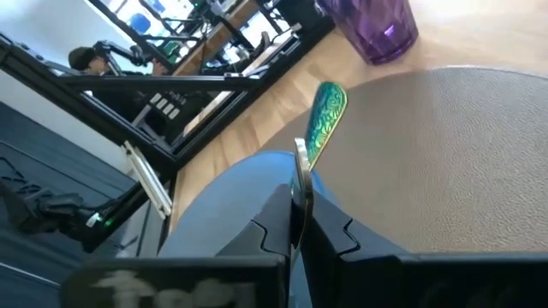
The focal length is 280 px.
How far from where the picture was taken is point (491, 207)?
0.155m

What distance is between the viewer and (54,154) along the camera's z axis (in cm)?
306.0

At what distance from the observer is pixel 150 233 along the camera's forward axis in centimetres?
260.4

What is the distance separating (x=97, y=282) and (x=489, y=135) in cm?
22.1

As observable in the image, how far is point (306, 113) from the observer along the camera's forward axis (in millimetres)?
349

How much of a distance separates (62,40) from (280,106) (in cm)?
381.4

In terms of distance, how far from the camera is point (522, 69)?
0.192 meters

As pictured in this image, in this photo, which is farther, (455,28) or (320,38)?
(320,38)

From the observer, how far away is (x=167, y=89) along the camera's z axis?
0.454 m

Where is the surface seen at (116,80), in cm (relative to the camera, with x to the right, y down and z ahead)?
(-24.4, -11.1, 43.2)

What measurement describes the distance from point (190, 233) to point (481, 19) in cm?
32.0

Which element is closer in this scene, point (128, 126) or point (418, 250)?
point (418, 250)

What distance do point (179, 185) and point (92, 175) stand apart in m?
3.403

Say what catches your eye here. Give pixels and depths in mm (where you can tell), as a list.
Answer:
- purple cup (375, 25): 276 mm
- silver utensil (300, 185): 92 mm
- green iridescent utensil (324, 115)
- person (86, 59)

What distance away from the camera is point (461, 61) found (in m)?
0.234

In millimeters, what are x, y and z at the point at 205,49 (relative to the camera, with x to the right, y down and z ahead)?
(-331, -507, 1370)

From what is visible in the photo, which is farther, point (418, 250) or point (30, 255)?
point (30, 255)

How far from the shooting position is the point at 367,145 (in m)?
0.248
